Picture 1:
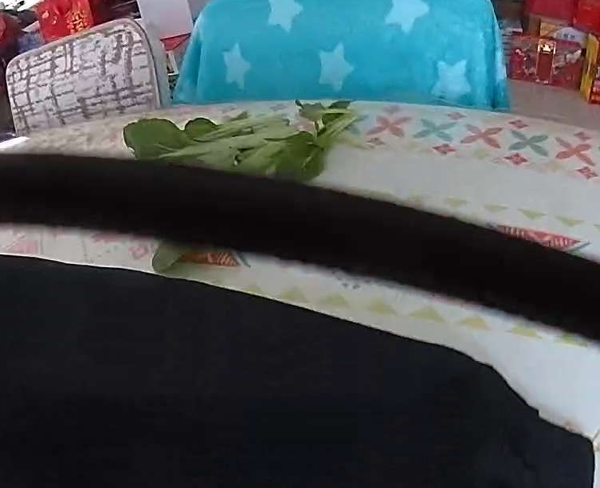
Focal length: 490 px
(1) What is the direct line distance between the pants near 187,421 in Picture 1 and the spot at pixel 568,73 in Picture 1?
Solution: 100.5 inches
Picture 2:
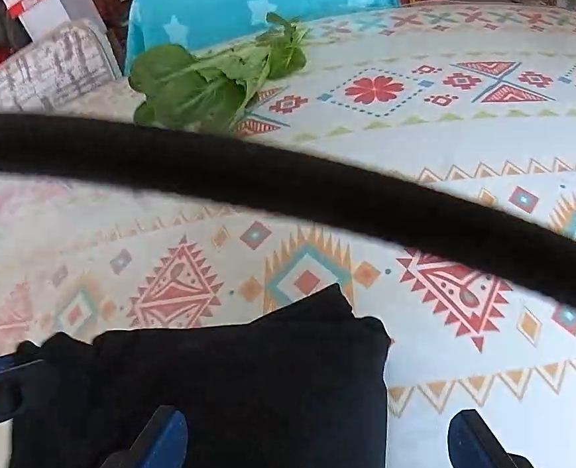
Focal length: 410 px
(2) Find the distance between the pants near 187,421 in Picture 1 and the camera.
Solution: 9.9 inches
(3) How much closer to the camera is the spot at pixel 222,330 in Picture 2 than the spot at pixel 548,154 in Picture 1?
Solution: 9.0 inches
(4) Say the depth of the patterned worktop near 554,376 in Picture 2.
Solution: 5.8 inches
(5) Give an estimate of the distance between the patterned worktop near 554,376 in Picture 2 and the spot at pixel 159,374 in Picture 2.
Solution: 7.6 inches
